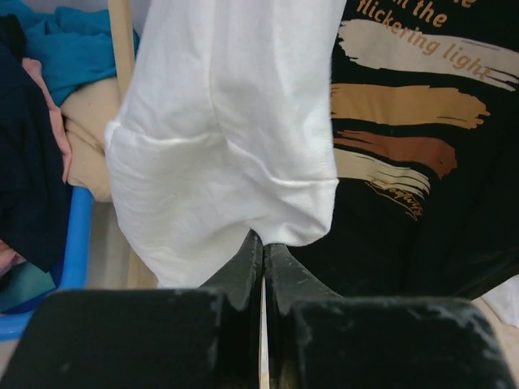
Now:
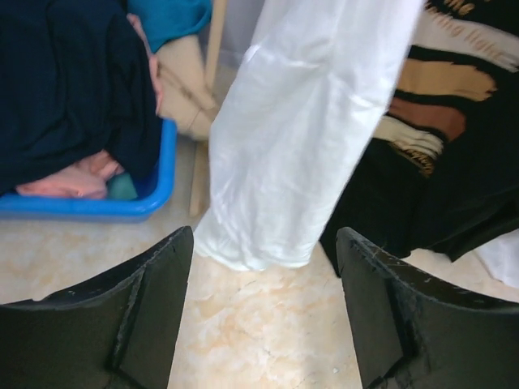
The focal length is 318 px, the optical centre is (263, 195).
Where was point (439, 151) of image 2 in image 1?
[425, 189]
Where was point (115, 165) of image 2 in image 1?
[11, 255]
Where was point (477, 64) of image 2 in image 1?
[460, 85]
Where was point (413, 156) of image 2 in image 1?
[396, 195]
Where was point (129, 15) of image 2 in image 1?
[25, 61]
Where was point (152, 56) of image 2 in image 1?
[54, 108]
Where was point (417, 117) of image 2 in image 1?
[395, 152]
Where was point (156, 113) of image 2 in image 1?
[64, 179]
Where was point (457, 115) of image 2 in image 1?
[444, 147]
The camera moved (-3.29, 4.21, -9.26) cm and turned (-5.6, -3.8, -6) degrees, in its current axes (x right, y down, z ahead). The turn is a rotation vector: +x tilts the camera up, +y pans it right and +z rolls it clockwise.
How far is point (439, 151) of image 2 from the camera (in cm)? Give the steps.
Same point in image 1: (425, 189)
Lens distortion: small
Without the rotation = (425, 189) rotated by (5.6, 3.8, 6) degrees = (455, 176)
Parallax in y = 176 - 151 = 25 px
Pixels from centre = 176 - 195 = -19 px
Depth = (focal length * move down - pixels from centre * move ahead) / parallax = (318 * 4.21 - (-19) * (-9.26)) / 25 = (1338.78 - 175.94) / 25 = 1162.84 / 25 = 46.5 cm
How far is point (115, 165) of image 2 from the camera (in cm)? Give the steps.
Same point in image 1: (11, 255)
Lens distortion: small
Without the rotation = (11, 255) rotated by (5.6, 3.8, 6) degrees = (43, 197)
Parallax in x = 43 - 115 = -72 px
Pixels from centre = 43 - 263 = -220 px
Depth = (focal length * move right - pixels from centre * move ahead) / parallax = (318 * (-3.29) - (-220) * (-9.26)) / (-72) = (-1046.22 - 2037.2) / (-72) = -3083.42 / (-72) = 42.8 cm
